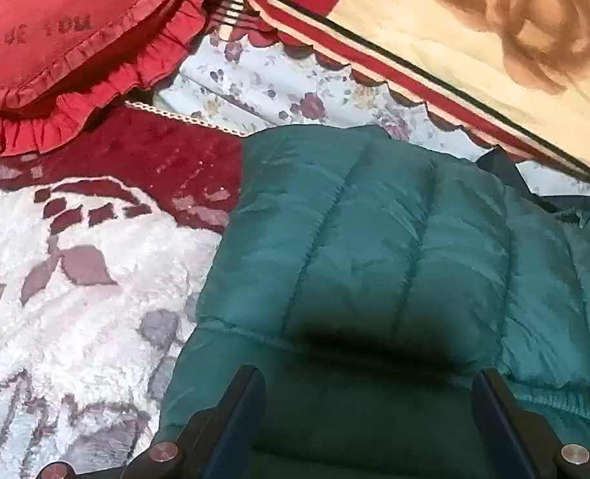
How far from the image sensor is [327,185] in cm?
21.2

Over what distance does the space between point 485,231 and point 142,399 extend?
19.4 centimetres

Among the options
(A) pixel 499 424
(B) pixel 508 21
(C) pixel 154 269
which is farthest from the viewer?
(B) pixel 508 21

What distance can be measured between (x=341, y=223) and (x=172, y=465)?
0.14 meters

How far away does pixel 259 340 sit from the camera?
0.539 feet

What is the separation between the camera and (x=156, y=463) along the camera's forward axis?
0.07 metres

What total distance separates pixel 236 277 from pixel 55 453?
123 mm

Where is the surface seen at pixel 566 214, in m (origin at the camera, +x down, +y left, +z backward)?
(-0.027, -0.232, -0.289)

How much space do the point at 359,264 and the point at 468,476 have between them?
103 millimetres

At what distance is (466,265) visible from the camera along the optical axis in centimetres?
17.9

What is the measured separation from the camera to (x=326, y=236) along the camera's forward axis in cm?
18.8

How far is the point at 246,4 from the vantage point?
1.085 feet

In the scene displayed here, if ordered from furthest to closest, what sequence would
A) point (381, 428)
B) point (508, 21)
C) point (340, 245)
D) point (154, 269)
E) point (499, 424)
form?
point (508, 21), point (154, 269), point (340, 245), point (381, 428), point (499, 424)

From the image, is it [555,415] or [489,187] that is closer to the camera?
[555,415]

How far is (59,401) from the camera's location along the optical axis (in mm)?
161

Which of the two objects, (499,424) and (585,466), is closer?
(585,466)

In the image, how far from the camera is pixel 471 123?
12.21 inches

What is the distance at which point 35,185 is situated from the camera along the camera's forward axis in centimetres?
30.9

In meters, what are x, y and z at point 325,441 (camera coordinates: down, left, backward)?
(0.074, -0.009, -0.134)

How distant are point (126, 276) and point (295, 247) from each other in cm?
11.4

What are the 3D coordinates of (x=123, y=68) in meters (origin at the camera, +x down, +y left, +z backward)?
(-0.170, 0.175, -0.345)

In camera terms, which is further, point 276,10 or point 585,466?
point 276,10

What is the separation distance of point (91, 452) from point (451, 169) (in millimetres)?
256
